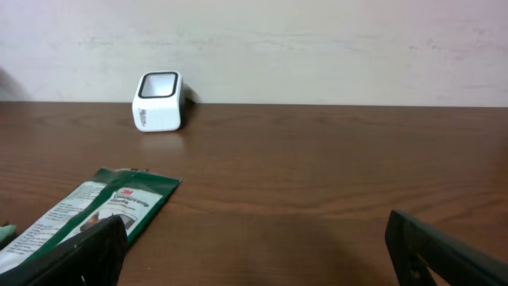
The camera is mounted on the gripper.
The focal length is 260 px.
How far forward is the packet seen at 125,193, measured from the fingertips along where the gripper points? Answer in millimeters. Just the number. -> 200
Should the TCP slide left or right to align with the packet seen at 125,193? -> left
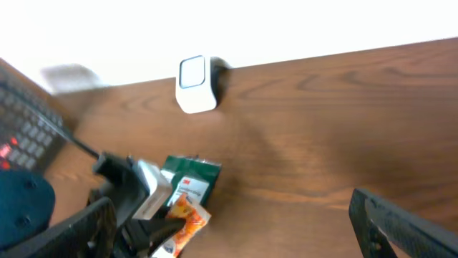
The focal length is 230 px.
How far forward is the packet seen at 187,208, measured from the fingertips along where the gripper points? Answer in millimeters. Just the number. -> 150
Should the TCP slide left or right to align with the packet seen at 187,208? -> left
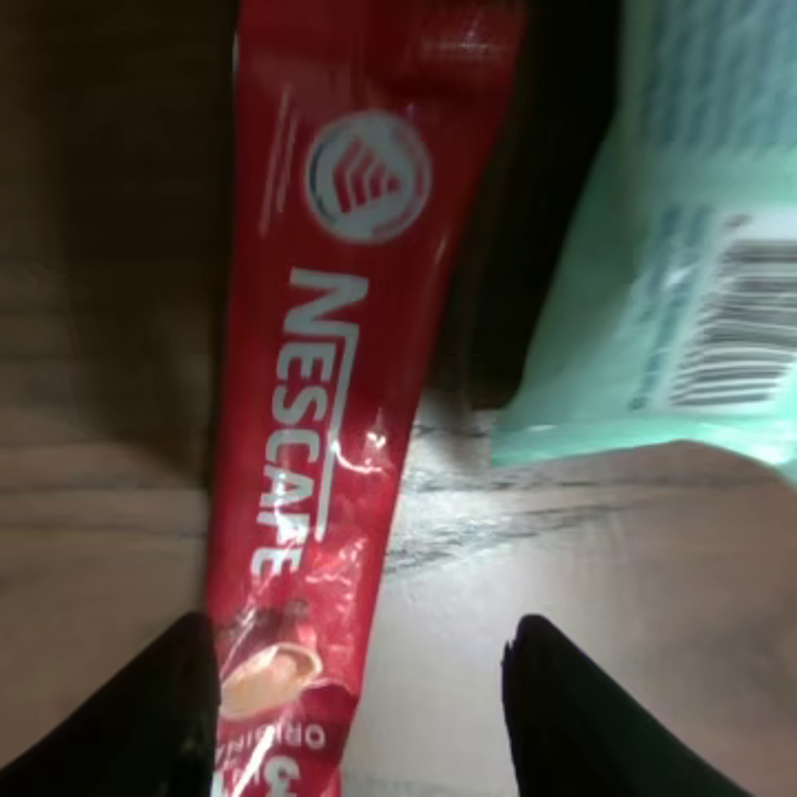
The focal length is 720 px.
How far forward is the red snack bag seen at 373,76, measured from the fingertips along where the gripper points? Answer in millimeters. Just the number. -> 18
Should the TCP slide left or right to align with the packet seen at 789,302? -> right
